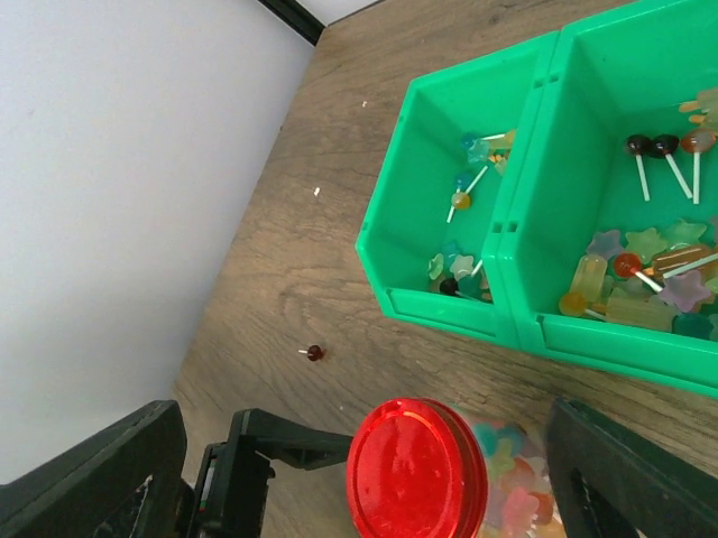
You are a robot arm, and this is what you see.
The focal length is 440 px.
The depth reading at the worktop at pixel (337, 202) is 51 centimeters.
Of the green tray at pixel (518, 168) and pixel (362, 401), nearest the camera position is the green tray at pixel (518, 168).
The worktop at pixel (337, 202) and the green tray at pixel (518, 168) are 30 centimeters apart.
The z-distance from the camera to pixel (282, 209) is 61 centimeters.
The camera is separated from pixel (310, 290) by 49 centimeters.
